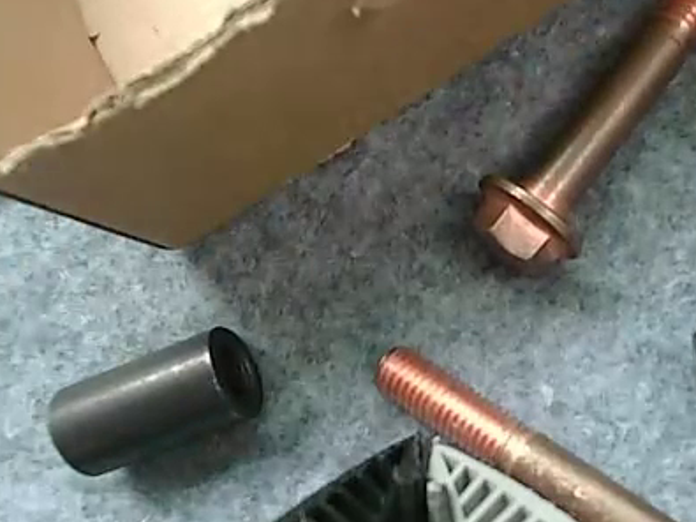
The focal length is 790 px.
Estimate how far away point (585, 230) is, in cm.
14.1
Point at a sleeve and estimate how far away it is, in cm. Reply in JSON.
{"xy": [157, 401], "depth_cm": 13.7}
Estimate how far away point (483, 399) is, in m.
0.136
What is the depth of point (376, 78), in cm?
13.0
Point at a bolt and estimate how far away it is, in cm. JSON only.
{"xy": [578, 491], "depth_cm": 12.7}
